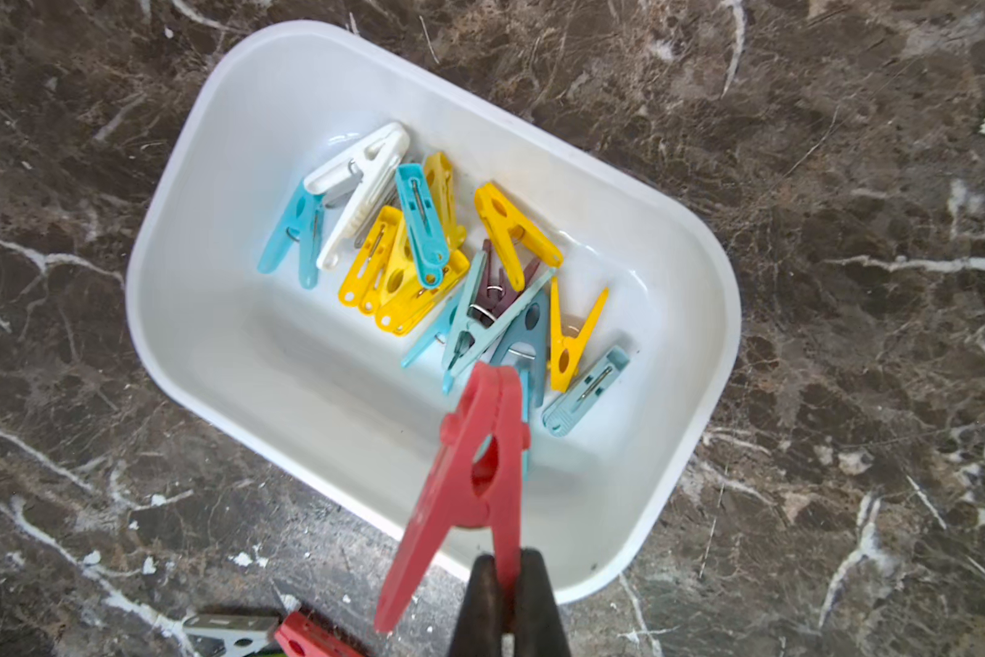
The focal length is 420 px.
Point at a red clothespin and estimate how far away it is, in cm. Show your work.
Position in the image: (470, 495)
Opposite edges: (422, 492), (520, 524)
Size in the image = sqrt((520 - 422)**2 + (524 - 492)**2) = 103 px
True size ~ 2.0 cm
Depth = focal length * true size / size in the image = 420 * 2.0 / 103 = 8.2 cm
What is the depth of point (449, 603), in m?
0.24
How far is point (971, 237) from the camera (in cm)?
20.8
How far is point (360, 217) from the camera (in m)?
0.22
